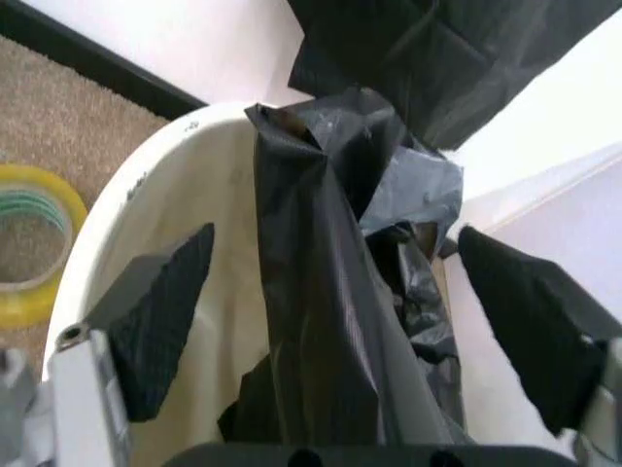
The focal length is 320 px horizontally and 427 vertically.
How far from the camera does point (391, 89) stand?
353 mm

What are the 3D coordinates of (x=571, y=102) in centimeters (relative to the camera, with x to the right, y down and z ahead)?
(34.0, -12.9, 40.6)

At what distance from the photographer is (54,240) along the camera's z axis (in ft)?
1.219

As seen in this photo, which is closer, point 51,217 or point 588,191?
point 51,217

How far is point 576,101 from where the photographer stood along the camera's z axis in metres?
0.404

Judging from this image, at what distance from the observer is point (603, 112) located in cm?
41.6

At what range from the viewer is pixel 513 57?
13.55 inches

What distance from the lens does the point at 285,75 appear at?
0.441 m

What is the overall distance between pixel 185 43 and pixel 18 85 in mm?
215

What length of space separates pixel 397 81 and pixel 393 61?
21 mm

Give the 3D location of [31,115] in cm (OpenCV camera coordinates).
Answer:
(-35.4, -11.5, 39.9)

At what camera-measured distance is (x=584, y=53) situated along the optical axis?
361 mm

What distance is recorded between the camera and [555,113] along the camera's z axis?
416 mm

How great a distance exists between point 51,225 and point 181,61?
0.729 ft

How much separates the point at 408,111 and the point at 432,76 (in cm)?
4.0

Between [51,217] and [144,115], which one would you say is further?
[144,115]

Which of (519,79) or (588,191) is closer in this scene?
(519,79)

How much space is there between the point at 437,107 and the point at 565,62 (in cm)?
15.2

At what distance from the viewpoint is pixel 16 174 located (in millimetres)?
336

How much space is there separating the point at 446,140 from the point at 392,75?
139 millimetres

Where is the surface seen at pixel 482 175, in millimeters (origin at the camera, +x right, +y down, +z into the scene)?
(274, -71, 497)
